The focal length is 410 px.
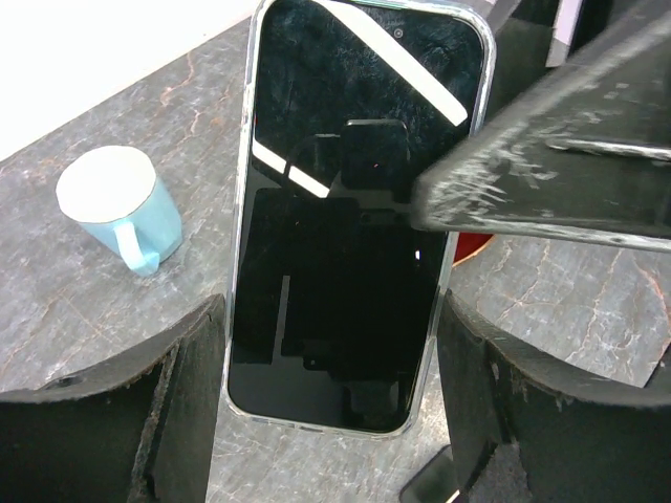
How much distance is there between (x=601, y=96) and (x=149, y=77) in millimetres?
617

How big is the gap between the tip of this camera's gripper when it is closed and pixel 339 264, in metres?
0.019

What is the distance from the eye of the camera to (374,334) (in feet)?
0.467

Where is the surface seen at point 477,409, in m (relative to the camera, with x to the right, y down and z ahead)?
(0.035, 0.040, 0.104)

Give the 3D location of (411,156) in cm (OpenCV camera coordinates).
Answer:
(2.2, -3.0, 12.8)

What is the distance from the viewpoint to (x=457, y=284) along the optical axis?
17.38 inches

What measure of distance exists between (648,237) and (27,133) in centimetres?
65.9

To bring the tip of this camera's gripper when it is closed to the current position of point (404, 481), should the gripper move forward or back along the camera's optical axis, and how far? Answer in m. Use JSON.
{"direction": "forward", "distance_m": 0.208}

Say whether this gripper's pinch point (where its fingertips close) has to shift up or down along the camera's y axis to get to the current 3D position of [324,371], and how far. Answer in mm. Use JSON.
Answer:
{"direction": "down", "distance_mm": 24}

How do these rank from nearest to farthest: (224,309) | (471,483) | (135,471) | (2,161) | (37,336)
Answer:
1. (135,471)
2. (471,483)
3. (224,309)
4. (37,336)
5. (2,161)

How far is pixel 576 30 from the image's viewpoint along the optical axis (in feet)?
0.524

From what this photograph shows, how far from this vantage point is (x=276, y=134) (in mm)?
127

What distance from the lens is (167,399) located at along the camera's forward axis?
8.7 centimetres

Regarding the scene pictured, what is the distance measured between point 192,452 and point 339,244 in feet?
0.237

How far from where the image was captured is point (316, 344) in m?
0.144

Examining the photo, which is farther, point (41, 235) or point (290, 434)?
point (41, 235)

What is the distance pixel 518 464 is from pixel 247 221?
9.9cm

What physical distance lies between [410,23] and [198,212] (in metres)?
0.401

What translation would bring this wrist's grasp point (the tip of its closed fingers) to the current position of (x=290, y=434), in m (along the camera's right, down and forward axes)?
(-0.044, 0.147, 0.223)

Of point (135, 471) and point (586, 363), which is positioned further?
point (586, 363)

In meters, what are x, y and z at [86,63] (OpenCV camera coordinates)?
(-0.337, -0.250, 0.536)

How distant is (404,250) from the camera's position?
0.135 metres

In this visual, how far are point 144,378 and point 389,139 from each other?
0.093m

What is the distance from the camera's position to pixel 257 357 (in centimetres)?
14.5

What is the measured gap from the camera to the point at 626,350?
413 mm

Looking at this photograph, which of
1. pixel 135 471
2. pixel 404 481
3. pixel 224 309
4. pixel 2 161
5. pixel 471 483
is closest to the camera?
pixel 135 471

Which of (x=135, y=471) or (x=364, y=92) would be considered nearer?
(x=135, y=471)
